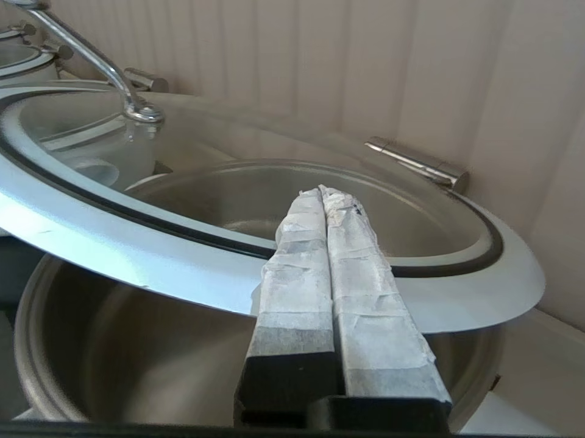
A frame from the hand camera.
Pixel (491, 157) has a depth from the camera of 35 centimeters.
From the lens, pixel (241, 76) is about 56 centimeters away.
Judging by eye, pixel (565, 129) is 30 centimeters from the camera.
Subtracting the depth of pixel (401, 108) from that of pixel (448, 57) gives -6 centimeters.
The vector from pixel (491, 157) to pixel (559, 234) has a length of 9 centimeters.
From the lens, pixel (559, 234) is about 33 centimeters away.
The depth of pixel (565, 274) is 34 centimeters.
